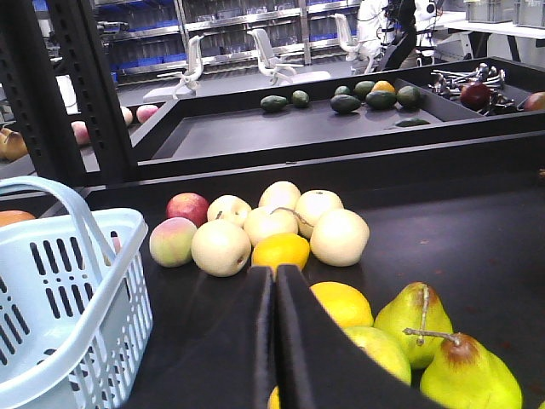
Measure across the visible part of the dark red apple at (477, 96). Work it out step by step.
Real span ~ 7.3 cm
Edge pixels: (463, 89), (488, 102)
Apparent span = sqrt((488 - 463)**2 + (102 - 89)**2) = 28 px
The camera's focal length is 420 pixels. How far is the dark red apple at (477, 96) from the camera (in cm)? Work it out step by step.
Distance from the camera = focal length * real span / apparent span = 420 * 7.3 / 28 = 109.5 cm
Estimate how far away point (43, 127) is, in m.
0.833
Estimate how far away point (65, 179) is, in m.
0.884
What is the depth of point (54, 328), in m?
0.546
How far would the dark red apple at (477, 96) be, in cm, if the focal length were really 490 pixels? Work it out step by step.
Distance from the camera = focal length * real span / apparent span = 490 * 7.3 / 28 = 127.8 cm
